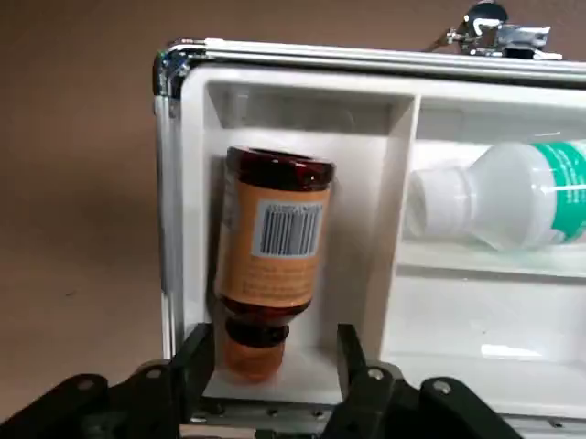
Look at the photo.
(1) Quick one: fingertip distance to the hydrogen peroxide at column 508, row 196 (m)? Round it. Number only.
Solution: 0.11
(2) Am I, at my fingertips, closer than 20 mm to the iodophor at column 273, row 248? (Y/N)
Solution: N.
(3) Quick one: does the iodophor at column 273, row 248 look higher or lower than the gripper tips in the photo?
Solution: Higher.
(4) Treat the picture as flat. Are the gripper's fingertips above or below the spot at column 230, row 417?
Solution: Above.
